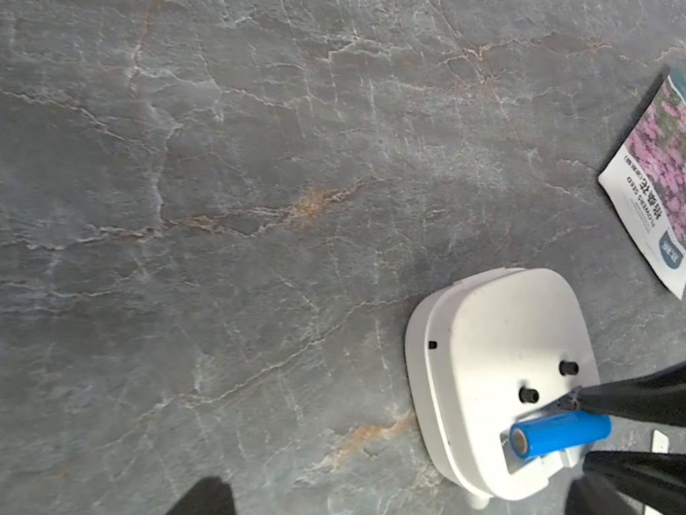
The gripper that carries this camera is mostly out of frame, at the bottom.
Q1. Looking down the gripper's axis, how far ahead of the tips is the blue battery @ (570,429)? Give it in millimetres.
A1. The blue battery @ (570,429) lies ahead of the gripper tips, along the gripper axis, by 75 mm.

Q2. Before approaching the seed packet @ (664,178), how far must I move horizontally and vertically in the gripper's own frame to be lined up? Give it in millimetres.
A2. The in-plane displacement from the gripper axis to the seed packet @ (664,178) amounts to 212 mm right and 31 mm down.

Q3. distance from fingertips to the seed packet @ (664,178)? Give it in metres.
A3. From the fingertips, the distance to the seed packet @ (664,178) comes to 0.349 m.

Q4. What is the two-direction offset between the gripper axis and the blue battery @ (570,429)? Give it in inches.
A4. The alignment correction needed for the blue battery @ (570,429) in the gripper frame is 2.9 in right and 2.5 in down.

